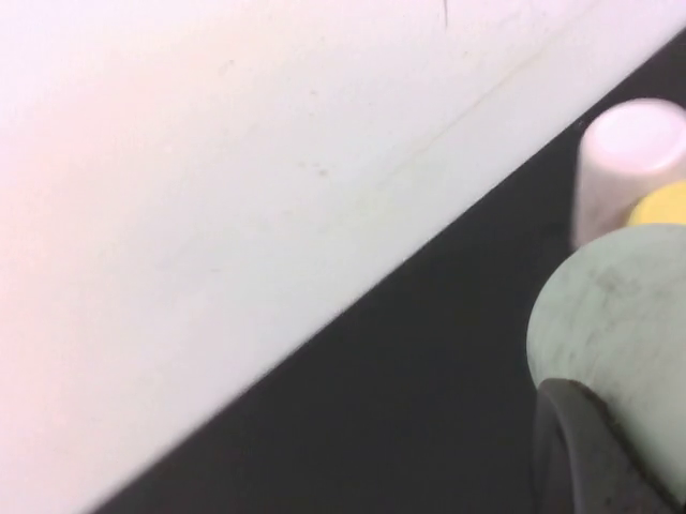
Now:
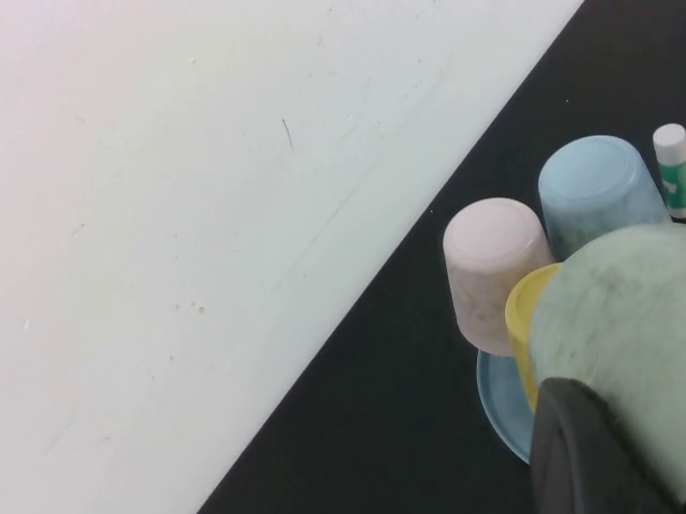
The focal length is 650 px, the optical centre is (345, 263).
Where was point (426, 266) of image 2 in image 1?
[558, 180]
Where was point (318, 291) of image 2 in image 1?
[440, 182]
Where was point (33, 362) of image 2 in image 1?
[167, 180]
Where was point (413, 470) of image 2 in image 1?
[494, 369]
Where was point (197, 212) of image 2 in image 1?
[338, 71]
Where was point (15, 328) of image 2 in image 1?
[156, 144]
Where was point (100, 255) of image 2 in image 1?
[241, 93]
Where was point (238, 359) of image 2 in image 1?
[348, 229]
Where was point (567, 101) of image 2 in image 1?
out of view
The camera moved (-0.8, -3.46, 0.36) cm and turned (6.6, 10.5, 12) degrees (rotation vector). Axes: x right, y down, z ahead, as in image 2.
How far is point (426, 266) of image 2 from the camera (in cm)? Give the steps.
Match in image 1: (558, 180)
Lens distortion: small
Corrected for the turn = (558, 180) rotated by (-6.6, -10.5, -12) degrees = (418, 229)
Disparity in y = 229 - 266 = -37 px
Pixels from centre = 229 - 263 = -34 px
Depth = (focal length * move down - pixels from centre * move ahead) / disparity = (650 * (-3.46) - (-34) * 0.36) / (-37) = (-2249 - (-12.24)) / (-37) = -2236.76 / (-37) = 60.5 cm
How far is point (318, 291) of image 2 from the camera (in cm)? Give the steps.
Match in image 1: (440, 182)
Lens distortion: small
Corrected for the turn = (440, 182) rotated by (-6.6, -10.5, -12) degrees = (310, 252)
Disparity in y = 252 - 291 = -39 px
Pixels from centre = 252 - 263 = -11 px
Depth = (focal length * move down - pixels from centre * move ahead) / disparity = (650 * (-3.46) - (-11) * 0.36) / (-39) = (-2249 - (-3.96)) / (-39) = -2245.04 / (-39) = 57.6 cm
